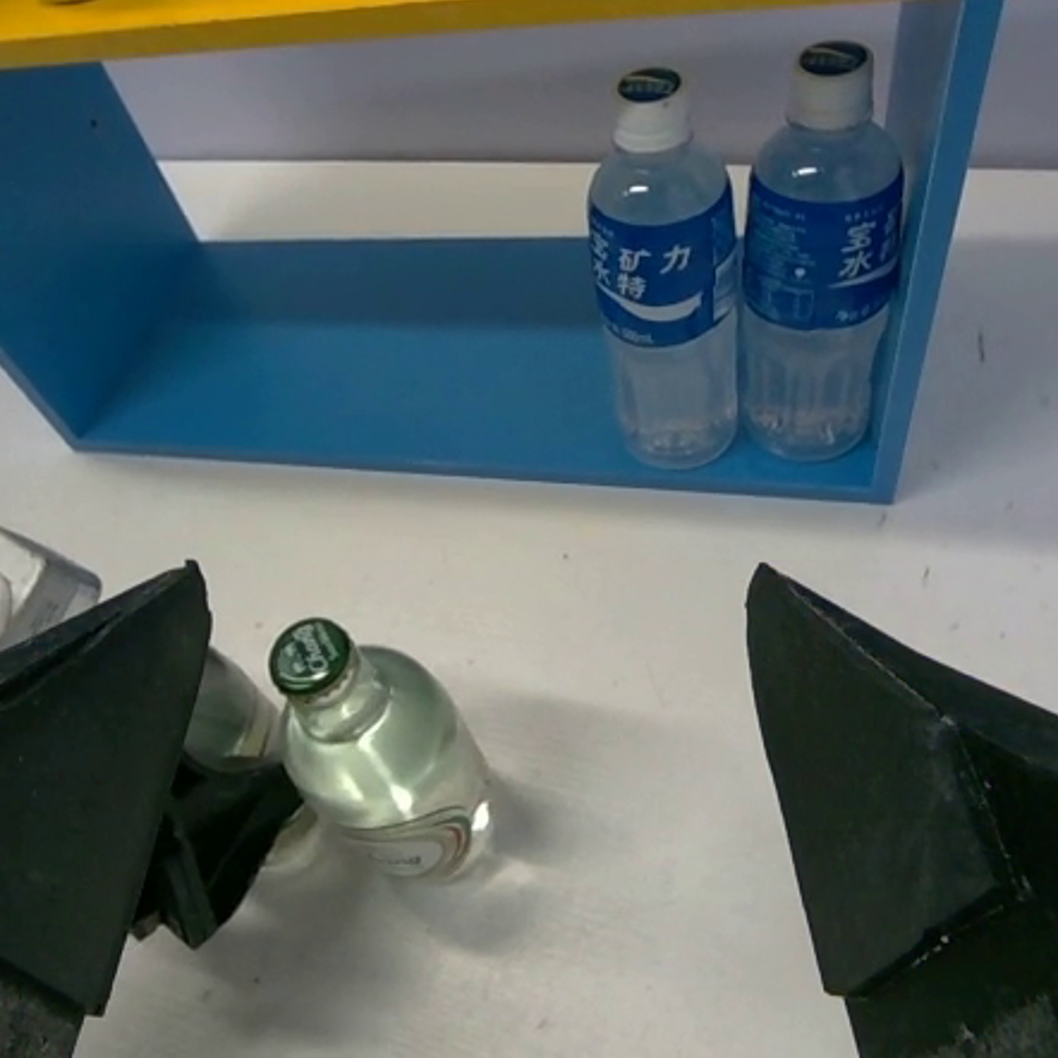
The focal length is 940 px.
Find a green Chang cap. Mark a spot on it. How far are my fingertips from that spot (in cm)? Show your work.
Where the fingertips would meet: at (471, 595), depth ≈ 14.9 cm
Green Chang cap: at (312, 652), depth ≈ 29.4 cm
Forward = object depth − fingertip depth = 29.4 − 14.9 = 14.5 cm
Right of the fingertips ≈ -5.5 cm
Down from the fingertips ≈ 3.6 cm
Total distance = √(forward² + right² + down²) = √(14.5² + (-5.5)² + 3.6²) = 15.9 cm
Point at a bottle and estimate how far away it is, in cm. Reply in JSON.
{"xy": [824, 202], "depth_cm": 36.8}
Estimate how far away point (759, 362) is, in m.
0.45
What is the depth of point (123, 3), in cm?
37.1
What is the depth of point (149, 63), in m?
0.76
